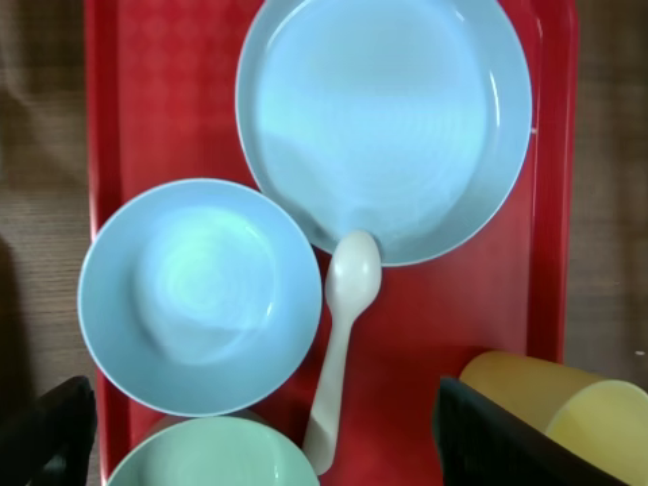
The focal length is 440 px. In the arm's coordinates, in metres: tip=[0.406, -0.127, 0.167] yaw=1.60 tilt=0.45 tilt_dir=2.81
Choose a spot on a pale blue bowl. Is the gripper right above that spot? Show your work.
Pale blue bowl: at (200, 285)
Where the gripper would land: (217, 290)
Gap right in the picture ~ -0.010 m
Gap up in the picture ~ 0.003 m
Picture right, in the arm's axes = (cos(yaw), sin(yaw)) = (cos(1.60), sin(1.60)) = (-0.029, 1.000)
Picture up, in the arm's axes = (-sin(yaw), cos(yaw)) = (-1.000, -0.029)
Move = gap right * picture right + gap up * picture up = -0.010 * (-0.029, 1.000) + 0.003 * (-1.000, -0.029) = (-0.003, -0.010) m
Target = tip + move = (0.406, -0.127) + (-0.003, -0.010) = (0.403, -0.137) m
Length of the move = sqrt((-0.003)**2 + (-0.010)**2) = 0.010 m
Lined up (within 0.02 m)? 0.010 < 0.02, so yes
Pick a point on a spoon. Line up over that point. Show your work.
Spoon: at (353, 285)
Where the gripper would land: (217, 290)
Gap right in the picture ~ 0.075 m
Gap up in the picture ~ 0.006 m
Picture right, in the arm's axes = (cos(yaw), sin(yaw)) = (cos(1.60), sin(1.60)) = (-0.029, 1.000)
Picture up, in the arm's axes = (-sin(yaw), cos(yaw)) = (-1.000, -0.029)
Move = gap right * picture right + gap up * picture up = 0.075 * (-0.029, 1.000) + 0.006 * (-1.000, -0.029) = (-0.008, 0.075) m
Target = tip + move = (0.406, -0.127) + (-0.008, 0.075) = (0.398, -0.052) m
Length of the move = sqrt((-0.008)**2 + 0.075**2) = 0.075 m
Lined up already (within 0.02 m)? 0.075 >= 0.02, so no
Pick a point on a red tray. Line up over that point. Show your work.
Red tray: at (463, 304)
Where the gripper would land: (217, 290)
Gap right in the picture ~ 0.166 m
Gap up in the picture ~ -0.013 m
Picture right, in the arm's axes = (cos(yaw), sin(yaw)) = (cos(1.60), sin(1.60)) = (-0.029, 1.000)
Picture up, in the arm's axes = (-sin(yaw), cos(yaw)) = (-1.000, -0.029)
Move = gap right * picture right + gap up * picture up = 0.166 * (-0.029, 1.000) + (-0.013) * (-1.000, -0.029) = (0.008, 0.166) m
Target = tip + move = (0.406, -0.127) + (0.008, 0.166) = (0.414, 0.039) m
Length of the move = sqrt(0.008**2 + 0.166**2) = 0.166 m
Lined up already (within 0.02 m)? 0.166 >= 0.02, so no
